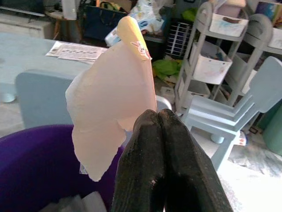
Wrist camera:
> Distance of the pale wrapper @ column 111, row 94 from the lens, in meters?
0.132
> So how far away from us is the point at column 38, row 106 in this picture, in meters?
0.453
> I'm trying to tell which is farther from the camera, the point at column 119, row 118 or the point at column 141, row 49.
point at column 119, row 118
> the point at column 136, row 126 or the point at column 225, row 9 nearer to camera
point at column 136, row 126
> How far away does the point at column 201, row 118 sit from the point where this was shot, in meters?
0.999
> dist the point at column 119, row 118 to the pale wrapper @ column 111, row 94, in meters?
0.020
